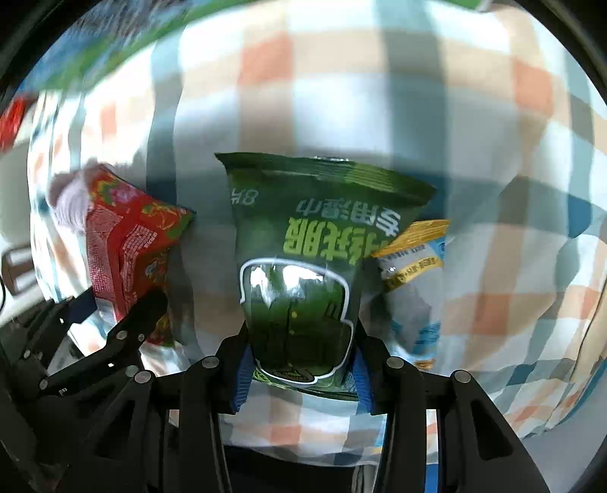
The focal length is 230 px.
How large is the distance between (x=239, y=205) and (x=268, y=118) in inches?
2.18

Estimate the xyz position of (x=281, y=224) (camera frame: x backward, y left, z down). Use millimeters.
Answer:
(-81, 7, -11)

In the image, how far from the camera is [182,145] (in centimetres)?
11.9

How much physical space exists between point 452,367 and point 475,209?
11.5 cm

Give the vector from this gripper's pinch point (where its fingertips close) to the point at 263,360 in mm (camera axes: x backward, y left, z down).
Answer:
(36, 18, 8)

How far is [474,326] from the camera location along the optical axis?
4.74 inches

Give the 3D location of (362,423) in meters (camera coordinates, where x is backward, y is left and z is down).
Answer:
(-0.168, -0.055, 0.151)

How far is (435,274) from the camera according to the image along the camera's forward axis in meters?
0.09

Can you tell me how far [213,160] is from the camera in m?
0.12

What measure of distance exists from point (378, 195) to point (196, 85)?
0.13m

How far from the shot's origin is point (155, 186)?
133 mm

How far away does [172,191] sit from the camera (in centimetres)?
13.1

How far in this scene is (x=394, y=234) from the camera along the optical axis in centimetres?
7.8

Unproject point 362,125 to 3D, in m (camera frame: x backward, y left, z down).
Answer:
(-0.096, -0.029, -0.063)

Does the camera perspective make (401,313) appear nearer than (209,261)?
Yes

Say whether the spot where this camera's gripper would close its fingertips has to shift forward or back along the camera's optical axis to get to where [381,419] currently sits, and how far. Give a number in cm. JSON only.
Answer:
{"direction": "forward", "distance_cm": 3.5}

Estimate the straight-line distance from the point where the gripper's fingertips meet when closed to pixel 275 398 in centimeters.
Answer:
10.0

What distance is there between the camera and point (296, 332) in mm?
87

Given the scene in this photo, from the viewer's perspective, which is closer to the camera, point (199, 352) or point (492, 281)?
point (492, 281)

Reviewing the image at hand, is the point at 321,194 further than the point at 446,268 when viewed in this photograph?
No

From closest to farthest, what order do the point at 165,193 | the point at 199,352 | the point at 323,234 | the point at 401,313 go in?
the point at 323,234
the point at 401,313
the point at 165,193
the point at 199,352

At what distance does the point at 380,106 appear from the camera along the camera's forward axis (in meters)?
0.09

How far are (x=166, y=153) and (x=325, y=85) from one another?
0.11 meters

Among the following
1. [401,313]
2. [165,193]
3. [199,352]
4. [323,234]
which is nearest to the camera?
[323,234]

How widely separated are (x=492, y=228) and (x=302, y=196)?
10.9 centimetres

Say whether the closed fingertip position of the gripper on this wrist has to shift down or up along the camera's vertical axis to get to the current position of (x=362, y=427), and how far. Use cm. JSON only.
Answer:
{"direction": "down", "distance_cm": 12.1}
